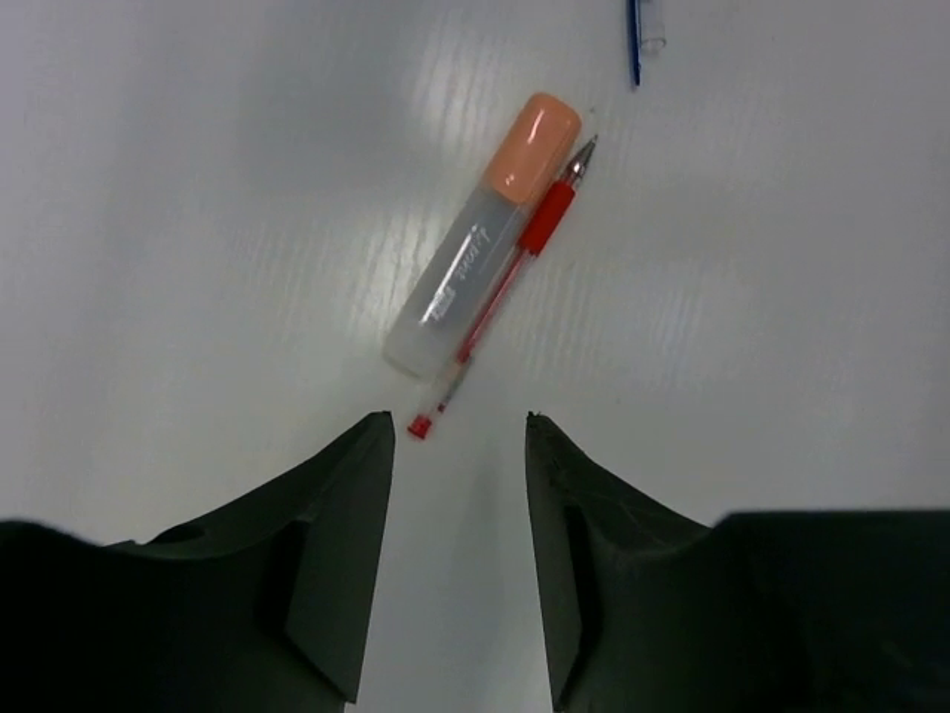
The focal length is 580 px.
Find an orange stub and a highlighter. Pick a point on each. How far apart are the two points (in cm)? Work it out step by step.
Orange stub: pixel (532, 152), depth ≈ 21.9 cm
Highlighter: pixel (450, 293), depth ≈ 22.7 cm
Difference across the image ≈ 6.1 cm
Depth difference = 22.7 - 21.9 = 0.8 cm
Distance = sqrt(difference across the image^2 + depth difference^2) = sqrt(6.1^2 + 0.8^2) = 6.2 cm
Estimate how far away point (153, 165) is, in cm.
21.6
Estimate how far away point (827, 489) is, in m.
0.25
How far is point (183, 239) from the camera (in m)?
0.22
